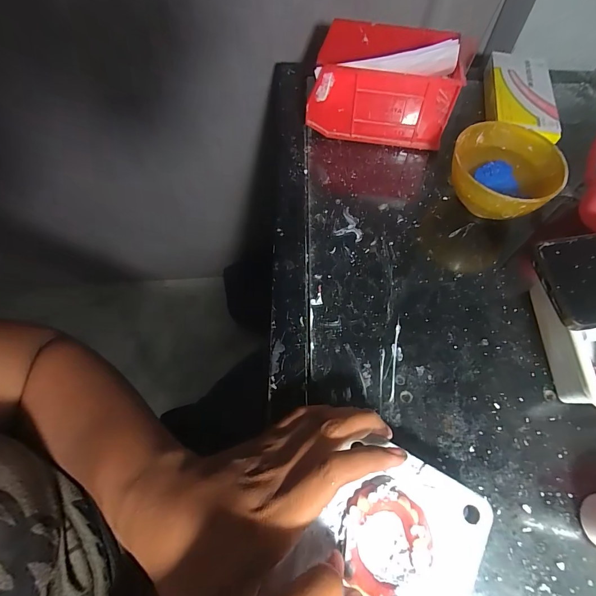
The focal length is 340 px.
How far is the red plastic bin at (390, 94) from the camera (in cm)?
40.3
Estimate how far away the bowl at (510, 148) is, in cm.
36.8
